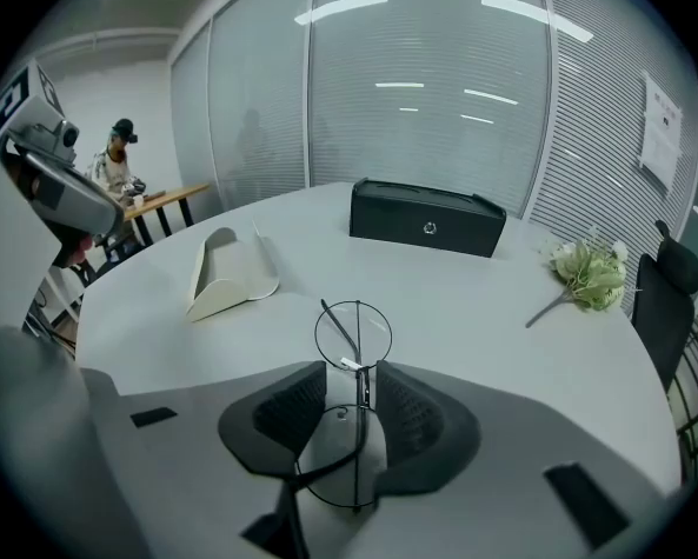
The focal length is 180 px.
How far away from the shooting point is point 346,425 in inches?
4.21

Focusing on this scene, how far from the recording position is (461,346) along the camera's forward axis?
0.14 m

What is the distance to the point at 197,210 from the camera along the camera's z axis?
1.79m

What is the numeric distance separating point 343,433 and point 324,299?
12.0 centimetres

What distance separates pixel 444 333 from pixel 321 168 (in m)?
1.03

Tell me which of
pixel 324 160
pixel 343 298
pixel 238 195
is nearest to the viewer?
pixel 343 298

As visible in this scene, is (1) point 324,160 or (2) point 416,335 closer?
(2) point 416,335

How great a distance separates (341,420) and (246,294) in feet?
0.47

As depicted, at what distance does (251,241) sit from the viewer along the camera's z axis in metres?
0.28

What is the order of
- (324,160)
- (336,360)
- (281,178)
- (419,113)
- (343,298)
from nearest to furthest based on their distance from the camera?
(336,360) < (343,298) < (419,113) < (324,160) < (281,178)

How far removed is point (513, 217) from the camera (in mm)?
601

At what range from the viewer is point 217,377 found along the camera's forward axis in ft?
0.36

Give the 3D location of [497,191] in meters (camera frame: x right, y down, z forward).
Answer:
(0.650, -0.382, 0.595)

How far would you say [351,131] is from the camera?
72.3cm

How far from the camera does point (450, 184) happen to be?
0.68m

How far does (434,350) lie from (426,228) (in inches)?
7.74

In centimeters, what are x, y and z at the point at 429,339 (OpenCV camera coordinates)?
(7.0, 5.3, 14.6)

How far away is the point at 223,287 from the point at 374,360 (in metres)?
0.15

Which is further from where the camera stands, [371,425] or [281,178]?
[281,178]

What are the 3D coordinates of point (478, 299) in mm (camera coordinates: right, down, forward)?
(155, 25, 187)

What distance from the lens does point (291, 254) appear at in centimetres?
25.1

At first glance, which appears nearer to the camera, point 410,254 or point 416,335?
point 416,335

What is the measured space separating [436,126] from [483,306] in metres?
0.82
